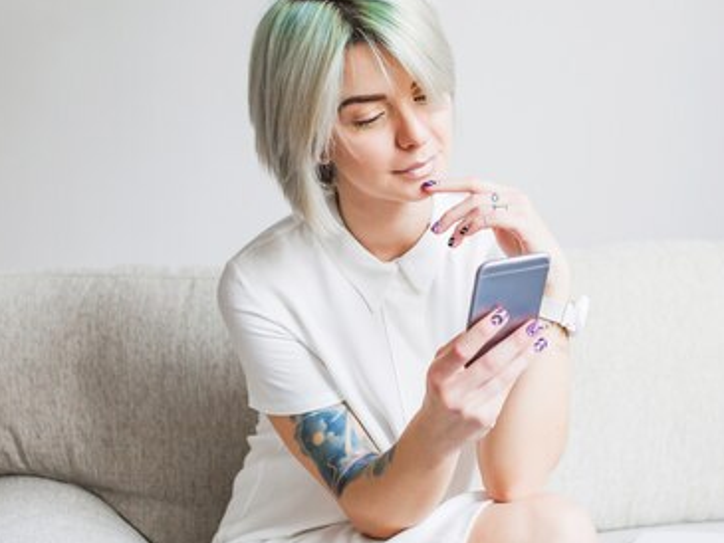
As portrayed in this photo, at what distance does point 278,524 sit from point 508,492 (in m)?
0.31

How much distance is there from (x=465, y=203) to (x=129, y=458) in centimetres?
67

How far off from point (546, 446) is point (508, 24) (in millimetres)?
1395

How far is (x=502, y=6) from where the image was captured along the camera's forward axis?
2.78 meters

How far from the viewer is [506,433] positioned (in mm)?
1567

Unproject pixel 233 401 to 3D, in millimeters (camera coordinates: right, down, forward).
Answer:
(-185, 187, 1966)

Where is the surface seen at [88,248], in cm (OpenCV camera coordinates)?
(-63, -5, 314)

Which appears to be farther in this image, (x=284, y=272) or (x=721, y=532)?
(x=721, y=532)

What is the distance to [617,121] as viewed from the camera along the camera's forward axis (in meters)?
2.76

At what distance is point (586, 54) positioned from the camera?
2.76m

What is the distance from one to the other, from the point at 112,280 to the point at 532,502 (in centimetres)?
85

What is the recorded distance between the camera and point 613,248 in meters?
2.25

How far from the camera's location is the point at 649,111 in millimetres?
2747

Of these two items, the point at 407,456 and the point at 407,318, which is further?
the point at 407,318

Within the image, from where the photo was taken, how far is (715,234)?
2759mm

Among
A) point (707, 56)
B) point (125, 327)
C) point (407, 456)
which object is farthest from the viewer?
point (707, 56)

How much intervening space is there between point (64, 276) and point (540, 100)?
114cm

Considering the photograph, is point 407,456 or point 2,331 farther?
point 2,331

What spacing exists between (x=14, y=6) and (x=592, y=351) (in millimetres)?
1723

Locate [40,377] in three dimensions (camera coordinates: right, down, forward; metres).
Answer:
(-0.46, 0.15, 1.99)

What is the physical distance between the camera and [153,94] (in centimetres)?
305

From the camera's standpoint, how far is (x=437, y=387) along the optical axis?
54.1 inches

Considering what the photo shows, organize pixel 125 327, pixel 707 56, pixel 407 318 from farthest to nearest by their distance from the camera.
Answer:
pixel 707 56 > pixel 125 327 > pixel 407 318
